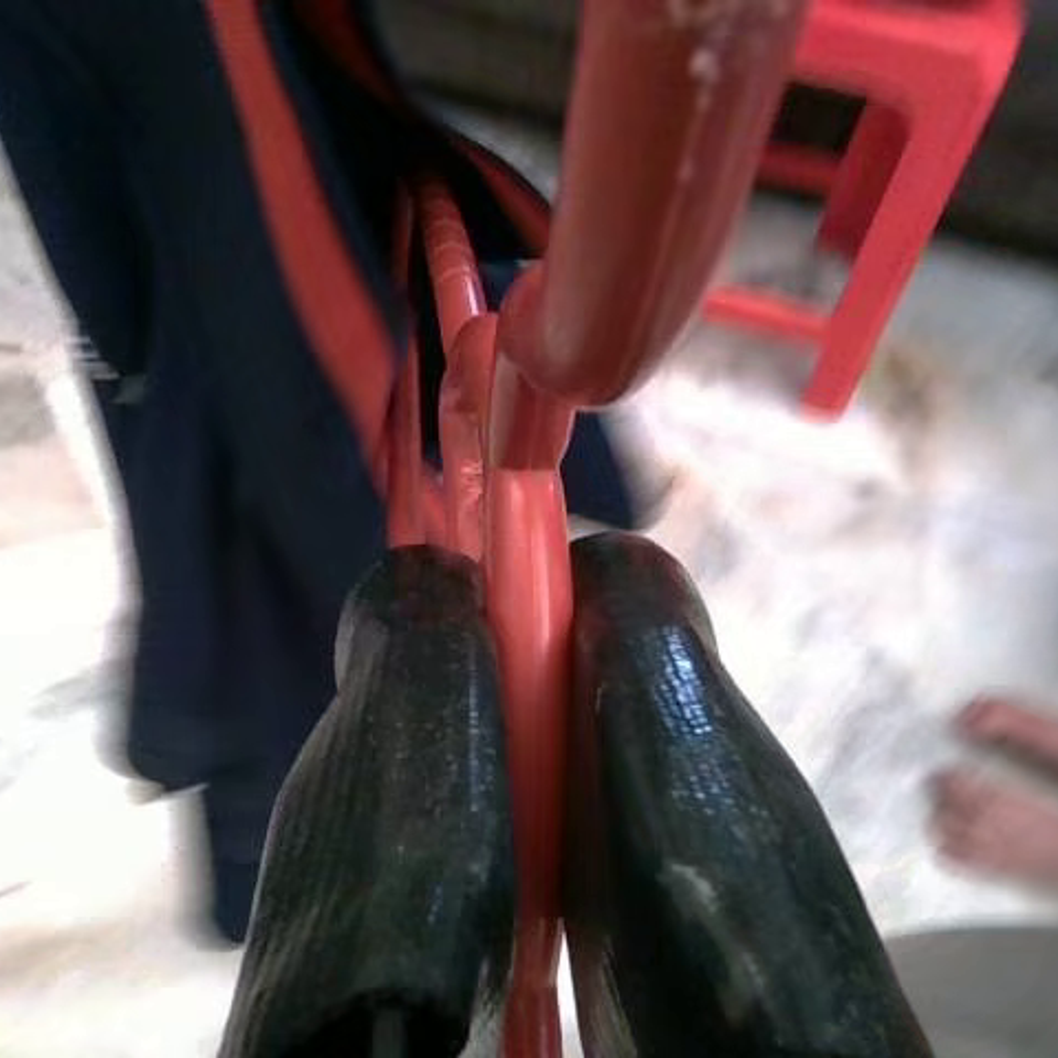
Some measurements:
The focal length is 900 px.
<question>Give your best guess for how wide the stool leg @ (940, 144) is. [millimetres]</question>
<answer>58 millimeters</answer>
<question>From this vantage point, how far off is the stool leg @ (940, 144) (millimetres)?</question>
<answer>862 millimeters</answer>
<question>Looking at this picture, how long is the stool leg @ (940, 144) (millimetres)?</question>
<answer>388 millimeters</answer>
